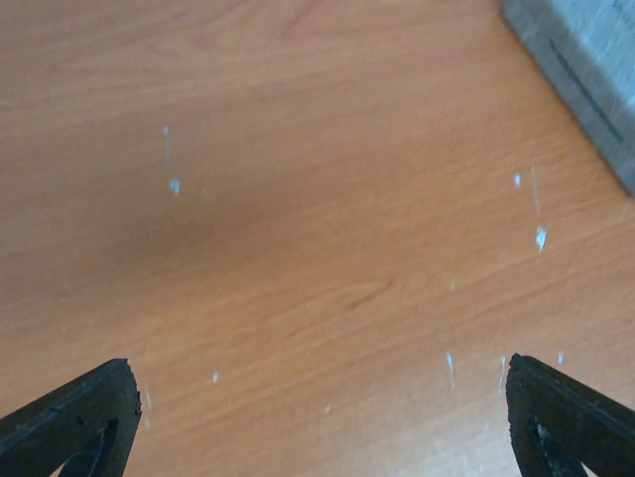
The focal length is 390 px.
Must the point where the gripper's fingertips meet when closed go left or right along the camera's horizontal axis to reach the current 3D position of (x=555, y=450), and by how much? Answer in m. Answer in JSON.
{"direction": "right", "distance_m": 0.048}

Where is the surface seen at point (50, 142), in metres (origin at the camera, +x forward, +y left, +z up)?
(0.219, 0.151, 0.055)

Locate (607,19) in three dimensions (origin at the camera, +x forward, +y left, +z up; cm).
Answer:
(23.3, -17.8, 13.3)

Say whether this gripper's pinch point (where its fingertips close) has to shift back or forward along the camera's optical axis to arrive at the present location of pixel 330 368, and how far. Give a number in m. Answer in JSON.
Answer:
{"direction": "forward", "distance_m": 0.117}

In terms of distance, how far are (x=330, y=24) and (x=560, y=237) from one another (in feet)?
0.643

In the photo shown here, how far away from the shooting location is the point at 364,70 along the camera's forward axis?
0.244m

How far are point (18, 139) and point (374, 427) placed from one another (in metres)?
0.256

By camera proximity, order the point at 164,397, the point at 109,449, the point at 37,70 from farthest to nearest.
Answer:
the point at 37,70 → the point at 164,397 → the point at 109,449

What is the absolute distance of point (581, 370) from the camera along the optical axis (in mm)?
224

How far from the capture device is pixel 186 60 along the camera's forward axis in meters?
0.234

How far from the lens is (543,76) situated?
255 mm

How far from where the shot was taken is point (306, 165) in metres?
0.230

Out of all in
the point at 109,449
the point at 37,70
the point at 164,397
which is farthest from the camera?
the point at 37,70

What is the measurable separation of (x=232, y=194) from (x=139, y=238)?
0.187 feet

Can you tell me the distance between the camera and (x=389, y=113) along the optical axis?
240mm

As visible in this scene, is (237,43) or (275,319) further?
(237,43)

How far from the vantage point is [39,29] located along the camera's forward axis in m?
0.230

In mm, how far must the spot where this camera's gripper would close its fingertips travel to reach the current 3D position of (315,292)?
123

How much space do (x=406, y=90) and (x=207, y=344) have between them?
0.192 meters

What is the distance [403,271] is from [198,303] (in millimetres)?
116

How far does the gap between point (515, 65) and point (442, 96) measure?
58mm

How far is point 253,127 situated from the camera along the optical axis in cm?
23.1

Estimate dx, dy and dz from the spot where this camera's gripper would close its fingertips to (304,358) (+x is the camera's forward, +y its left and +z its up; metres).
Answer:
(0.117, 0.007, -0.030)

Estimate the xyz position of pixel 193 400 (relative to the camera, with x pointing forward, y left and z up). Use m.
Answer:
(0.204, 0.063, -0.085)

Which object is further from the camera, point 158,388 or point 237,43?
point 237,43

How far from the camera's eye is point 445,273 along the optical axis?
0.743 feet
